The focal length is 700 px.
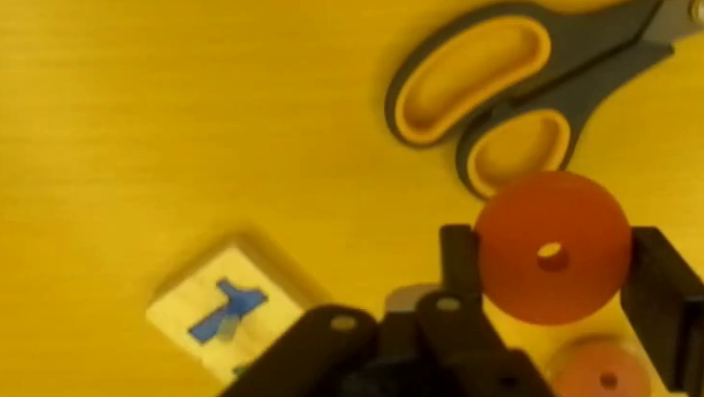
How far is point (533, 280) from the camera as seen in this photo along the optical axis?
0.522 ft

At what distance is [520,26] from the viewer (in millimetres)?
234

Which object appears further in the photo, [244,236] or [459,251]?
[244,236]

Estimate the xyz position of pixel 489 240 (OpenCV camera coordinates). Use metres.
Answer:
(0.032, 0.010, 0.158)

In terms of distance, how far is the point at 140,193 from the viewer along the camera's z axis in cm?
28.9

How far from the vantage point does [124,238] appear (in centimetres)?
29.9

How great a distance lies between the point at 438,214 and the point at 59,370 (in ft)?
0.62

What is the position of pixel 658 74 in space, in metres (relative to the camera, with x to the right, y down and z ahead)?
(0.113, -0.046, 0.247)

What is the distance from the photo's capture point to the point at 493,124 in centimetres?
25.0

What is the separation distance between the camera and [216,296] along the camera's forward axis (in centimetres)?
29.4

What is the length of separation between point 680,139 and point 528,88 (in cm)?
6.6

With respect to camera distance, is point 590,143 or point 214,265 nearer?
point 590,143

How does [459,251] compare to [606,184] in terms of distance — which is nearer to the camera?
[459,251]

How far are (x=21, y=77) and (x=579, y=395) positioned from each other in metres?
0.26

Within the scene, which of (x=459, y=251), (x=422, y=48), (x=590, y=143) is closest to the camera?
(x=459, y=251)

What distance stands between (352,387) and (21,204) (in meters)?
0.23

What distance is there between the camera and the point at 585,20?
231 mm

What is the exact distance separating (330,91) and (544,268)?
12.8 centimetres

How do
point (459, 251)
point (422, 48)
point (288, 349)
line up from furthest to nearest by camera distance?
point (422, 48) → point (459, 251) → point (288, 349)

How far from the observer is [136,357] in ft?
1.08

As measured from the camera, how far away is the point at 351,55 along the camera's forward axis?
0.25m

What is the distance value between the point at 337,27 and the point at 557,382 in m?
0.18

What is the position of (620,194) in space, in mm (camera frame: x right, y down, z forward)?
(107, -1, 271)
